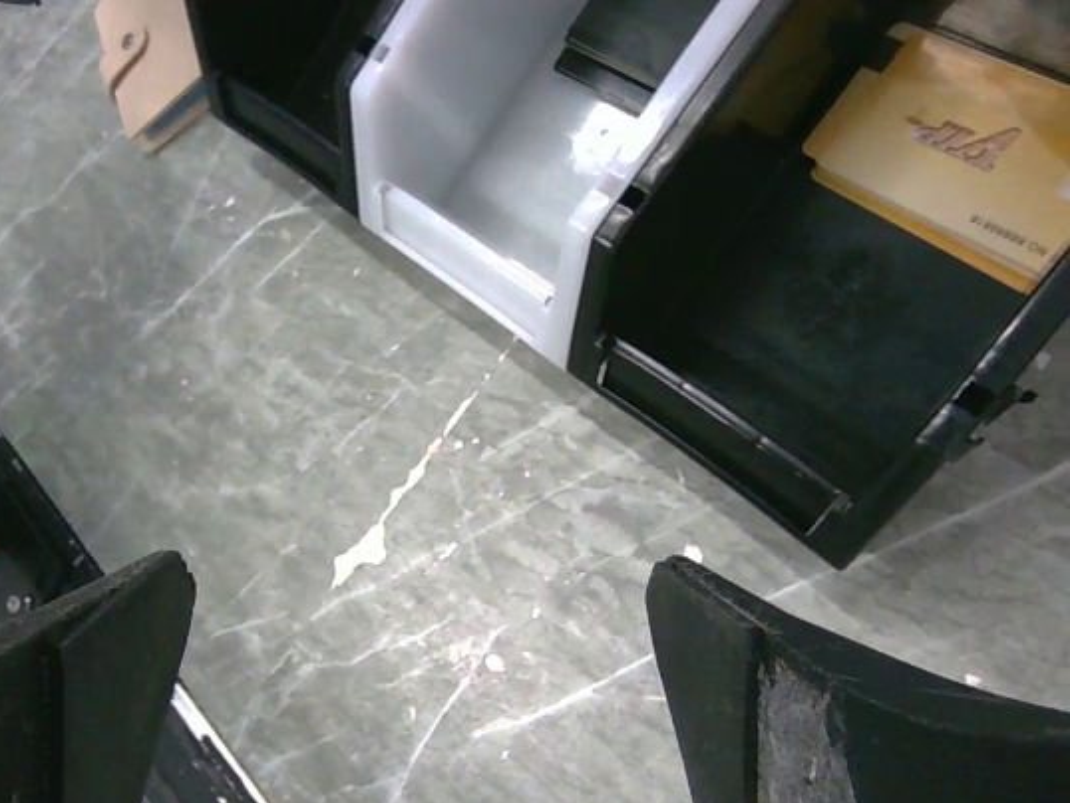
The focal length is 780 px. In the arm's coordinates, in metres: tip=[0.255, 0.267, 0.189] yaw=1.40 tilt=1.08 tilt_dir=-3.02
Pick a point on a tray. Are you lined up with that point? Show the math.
Tray: pixel (732, 448)
Where the gripper would land, going straight down: (655, 565)
Error right in the picture ≈ 0.036 m
Error up in the picture ≈ 0.039 m
Picture right, in the arm's axes = (cos(yaw), sin(yaw)) = (cos(1.40), sin(1.40)) = (0.170, 0.985)
Picture up, in the arm's axes = (-sin(yaw), cos(yaw)) = (-0.985, 0.170)
Move = error right × picture right + error up × picture up = 0.036 × (0.170, 0.985) + 0.039 × (-0.985, 0.170) = (-0.032, 0.042) m
Target = tip + move = (0.255, 0.267) + (-0.032, 0.042) = (0.223, 0.309) m
Distance to move = √((-0.032)² + 0.042²) = 0.053 m
Lined up (within 0.02 m)? 0.053 ≥ 0.02, so no
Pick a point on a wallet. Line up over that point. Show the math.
Wallet: pixel (146, 70)
Where the gripper would land, going straight down: (655, 565)
Error right in the picture ≈ -0.276 m
Error up in the picture ≈ 0.281 m
Picture right, in the arm's axes = (cos(yaw), sin(yaw)) = (cos(1.40), sin(1.40)) = (0.170, 0.985)
Picture up, in the arm's axes = (-sin(yaw), cos(yaw)) = (-0.985, 0.170)
Move = error right × picture right + error up × picture up = -0.276 × (0.170, 0.985) + 0.281 × (-0.985, 0.170) = (-0.324, -0.224) m
Target = tip + move = (0.255, 0.267) + (-0.324, -0.224) = (-0.069, 0.043) m
Distance to move = √((-0.324)² + (-0.224)²) = 0.394 m
Already lined up (within 0.02 m)? 0.394 ≥ 0.02, so no
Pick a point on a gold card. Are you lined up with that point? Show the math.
Gold card: pixel (961, 150)
Where the gripper would land, going straight down: (655, 565)
Error right in the picture ≈ 0.111 m
Error up in the picture ≈ 0.141 m
Picture right, in the arm's axes = (cos(yaw), sin(yaw)) = (cos(1.40), sin(1.40)) = (0.170, 0.985)
Picture up, in the arm's axes = (-sin(yaw), cos(yaw)) = (-0.985, 0.170)
Move = error right × picture right + error up × picture up = 0.111 × (0.170, 0.985) + 0.141 × (-0.985, 0.170) = (-0.120, 0.133) m
Target = tip + move = (0.255, 0.267) + (-0.120, 0.133) = (0.135, 0.400) m
Distance to move = √((-0.120)² + 0.133²) = 0.179 m
Lined up (within 0.02 m)? 0.179 ≥ 0.02, so no
